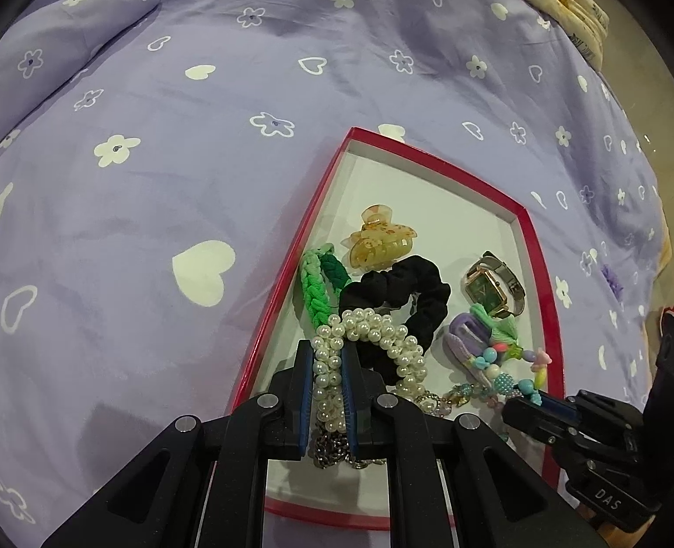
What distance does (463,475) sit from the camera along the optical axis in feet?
0.160

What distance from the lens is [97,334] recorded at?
0.097 m

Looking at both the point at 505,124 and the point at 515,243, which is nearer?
the point at 515,243

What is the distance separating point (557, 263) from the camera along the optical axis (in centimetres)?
26.6

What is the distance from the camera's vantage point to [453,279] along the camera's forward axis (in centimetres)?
19.6

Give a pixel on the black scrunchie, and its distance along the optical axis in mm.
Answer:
(407, 281), 152 mm

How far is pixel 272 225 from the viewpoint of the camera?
167 millimetres

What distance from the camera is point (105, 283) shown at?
4.37 inches

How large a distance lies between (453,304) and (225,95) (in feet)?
0.939

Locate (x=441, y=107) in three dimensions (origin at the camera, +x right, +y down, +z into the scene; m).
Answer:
(0.153, -0.239, 0.315)

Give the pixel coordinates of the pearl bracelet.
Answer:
(372, 330)

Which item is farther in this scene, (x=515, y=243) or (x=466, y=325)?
(x=515, y=243)

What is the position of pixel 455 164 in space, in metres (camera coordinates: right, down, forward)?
(0.144, -0.133, 0.286)

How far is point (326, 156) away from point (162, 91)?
0.203m

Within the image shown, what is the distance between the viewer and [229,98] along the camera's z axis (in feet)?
0.705

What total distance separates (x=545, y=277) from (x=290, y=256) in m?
0.225

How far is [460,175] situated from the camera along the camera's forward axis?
0.246 meters

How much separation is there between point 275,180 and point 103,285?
0.136 metres
